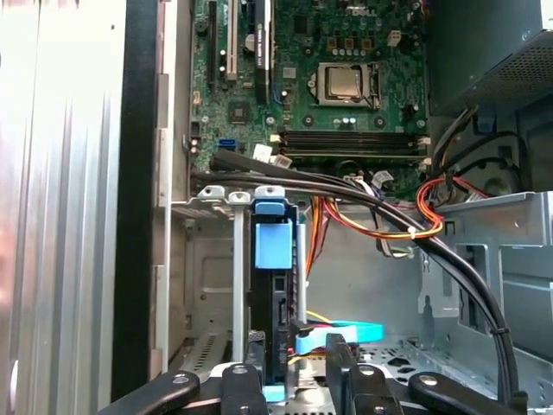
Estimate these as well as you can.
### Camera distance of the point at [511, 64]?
around 26.0 cm

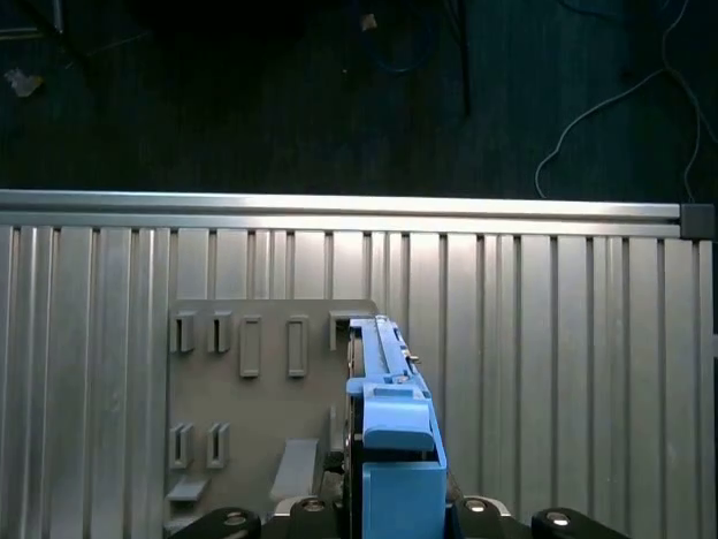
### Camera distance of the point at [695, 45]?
around 137.9 cm

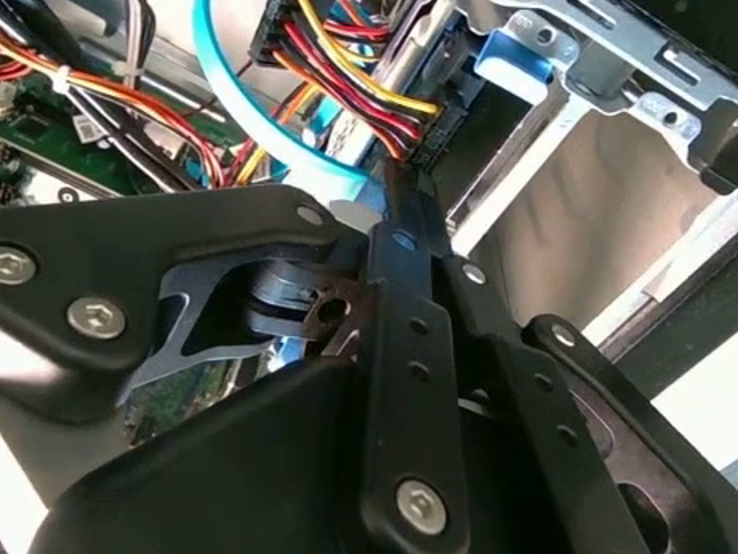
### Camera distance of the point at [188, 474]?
around 6.6 cm

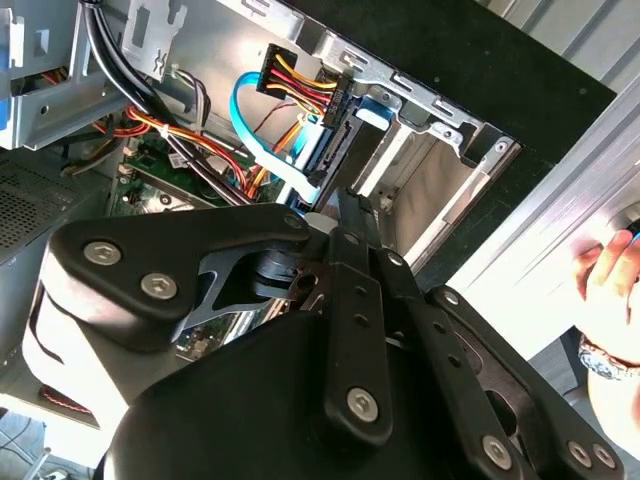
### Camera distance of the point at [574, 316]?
around 43.3 cm

